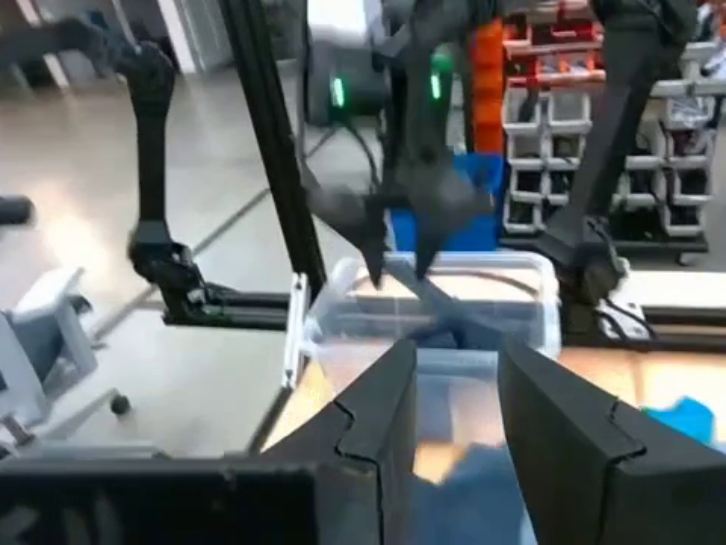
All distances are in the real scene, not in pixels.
| distance from the spot at pixel (247,249) to the spot at pixel (566,460) | 9.6 feet |
| the spot at pixel (566,460) vs the spot at pixel (632,217) closest | the spot at pixel (566,460) |
| the spot at pixel (247,249) distance to camera | 9.6 feet |
| nearest pick (the spot at pixel (12,318), the spot at pixel (725,382)) | the spot at pixel (725,382) |
| deeper of the spot at pixel (608,162) and the spot at pixel (61,448) | the spot at pixel (61,448) |
